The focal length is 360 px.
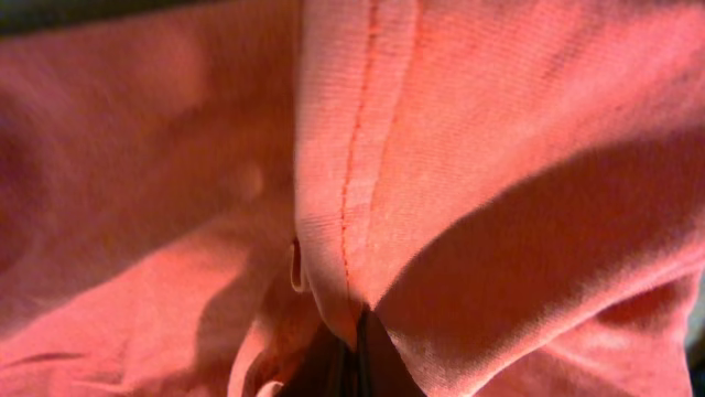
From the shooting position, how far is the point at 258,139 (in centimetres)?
8.7

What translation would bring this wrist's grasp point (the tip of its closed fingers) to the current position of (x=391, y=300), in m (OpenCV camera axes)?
(0.013, -0.004, 0.013)

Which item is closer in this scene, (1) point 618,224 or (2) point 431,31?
(2) point 431,31

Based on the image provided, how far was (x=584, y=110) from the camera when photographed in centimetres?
9.6

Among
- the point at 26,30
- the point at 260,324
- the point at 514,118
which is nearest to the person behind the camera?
the point at 26,30

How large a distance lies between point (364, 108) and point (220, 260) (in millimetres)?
60

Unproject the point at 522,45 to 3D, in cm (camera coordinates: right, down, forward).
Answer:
(4.0, -3.5, 8.2)

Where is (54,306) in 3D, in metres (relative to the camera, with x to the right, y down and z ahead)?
(-0.081, 0.030, 0.097)

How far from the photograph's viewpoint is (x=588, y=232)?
10.8cm

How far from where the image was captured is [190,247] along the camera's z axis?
98 mm

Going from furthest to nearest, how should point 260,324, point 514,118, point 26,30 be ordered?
point 260,324
point 514,118
point 26,30

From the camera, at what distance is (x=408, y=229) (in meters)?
0.101

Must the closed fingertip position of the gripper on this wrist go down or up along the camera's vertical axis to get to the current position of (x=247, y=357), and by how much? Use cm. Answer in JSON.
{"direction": "down", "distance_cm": 1.8}

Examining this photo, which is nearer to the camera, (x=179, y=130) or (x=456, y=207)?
(x=179, y=130)

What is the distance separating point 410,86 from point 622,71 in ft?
0.188

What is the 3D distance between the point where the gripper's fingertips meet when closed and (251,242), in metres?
0.036

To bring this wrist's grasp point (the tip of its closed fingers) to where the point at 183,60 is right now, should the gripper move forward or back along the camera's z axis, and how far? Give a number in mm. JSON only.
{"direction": "back", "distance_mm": 20}

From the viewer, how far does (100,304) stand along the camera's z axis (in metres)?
0.102

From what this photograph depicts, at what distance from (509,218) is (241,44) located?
8.7cm

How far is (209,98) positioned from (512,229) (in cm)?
9.1

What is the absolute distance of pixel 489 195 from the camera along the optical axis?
0.105m

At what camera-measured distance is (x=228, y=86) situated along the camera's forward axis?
0.080m

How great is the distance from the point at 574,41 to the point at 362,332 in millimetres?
83

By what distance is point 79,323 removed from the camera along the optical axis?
0.104 m

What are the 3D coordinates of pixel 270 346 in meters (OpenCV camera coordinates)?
(-0.025, 0.048, 0.115)

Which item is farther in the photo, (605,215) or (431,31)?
(605,215)
